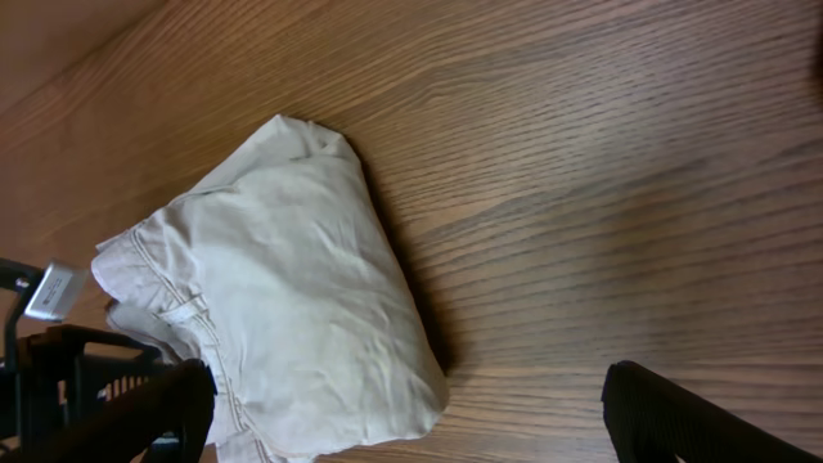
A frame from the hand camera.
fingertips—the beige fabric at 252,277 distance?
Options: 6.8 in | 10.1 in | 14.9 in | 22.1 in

10.1 in

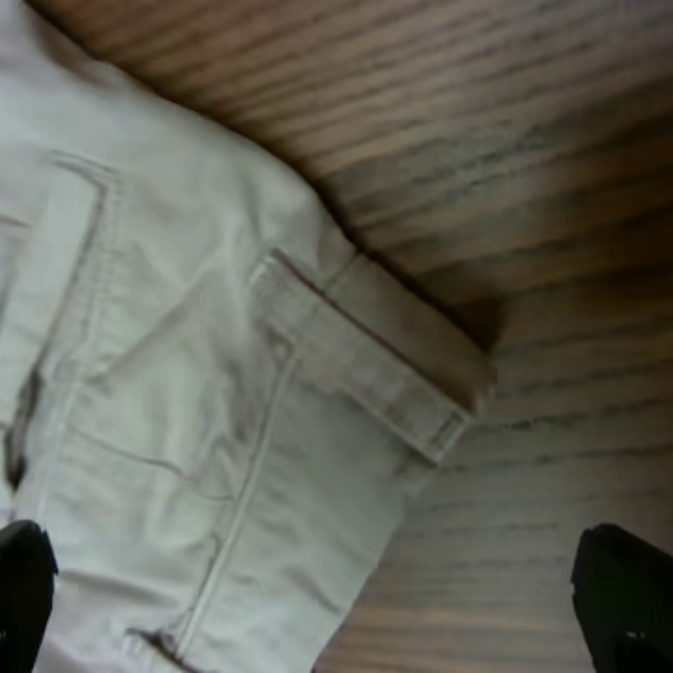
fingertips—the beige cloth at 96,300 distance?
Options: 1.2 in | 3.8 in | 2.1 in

3.8 in

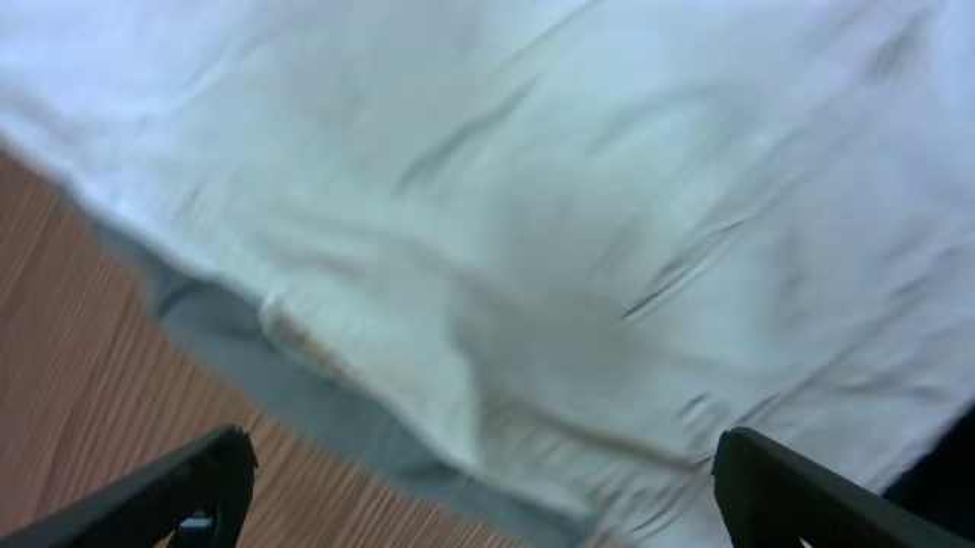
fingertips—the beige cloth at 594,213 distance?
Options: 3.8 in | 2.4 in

3.8 in

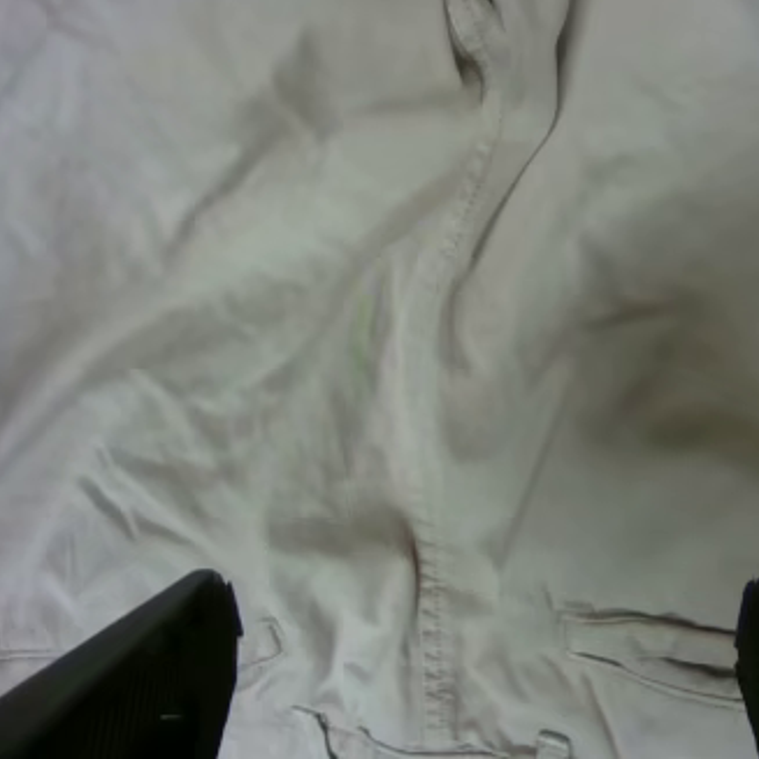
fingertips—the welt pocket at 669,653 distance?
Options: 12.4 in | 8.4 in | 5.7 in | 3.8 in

8.4 in

